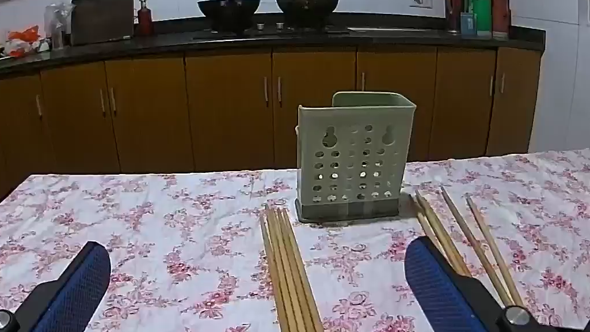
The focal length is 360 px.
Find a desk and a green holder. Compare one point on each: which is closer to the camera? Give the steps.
Desk: pixel (156, 285), depth ≈ 31.8 cm
Green holder: pixel (354, 158), depth ≈ 39.2 cm
Comparison: 31.8 < 39.2
Answer: desk
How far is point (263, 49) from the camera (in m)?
1.499
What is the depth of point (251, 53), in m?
1.503
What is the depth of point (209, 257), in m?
0.360
